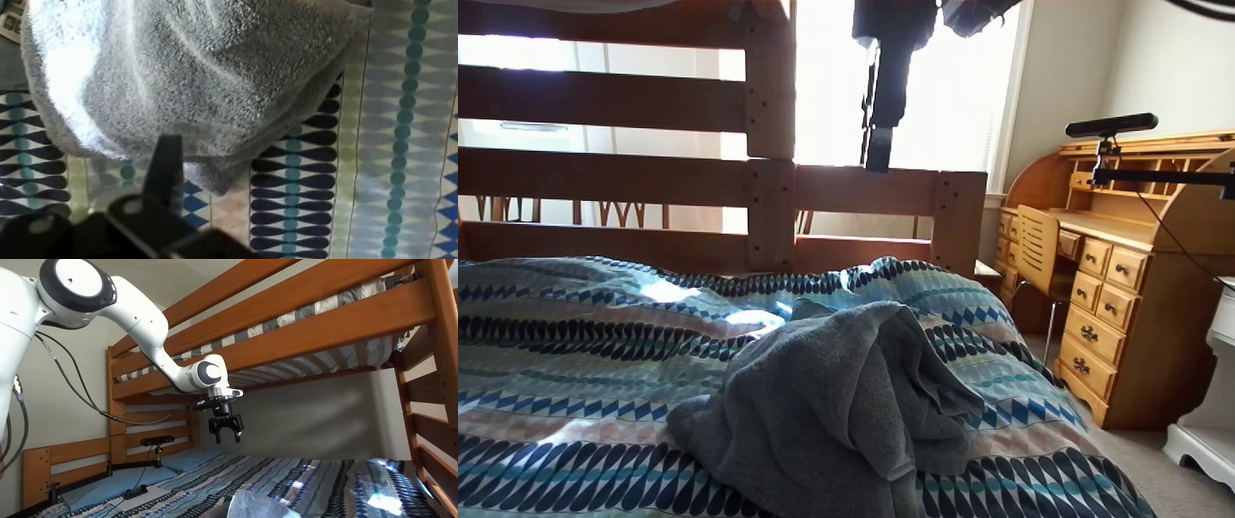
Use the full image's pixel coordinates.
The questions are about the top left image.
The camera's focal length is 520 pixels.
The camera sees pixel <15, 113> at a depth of 57.5cm.
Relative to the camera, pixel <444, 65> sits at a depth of 52.9cm.
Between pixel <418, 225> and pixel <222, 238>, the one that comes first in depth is pixel <222, 238>.
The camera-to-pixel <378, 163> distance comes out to 58.8cm.
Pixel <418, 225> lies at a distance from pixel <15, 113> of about 48.1cm.
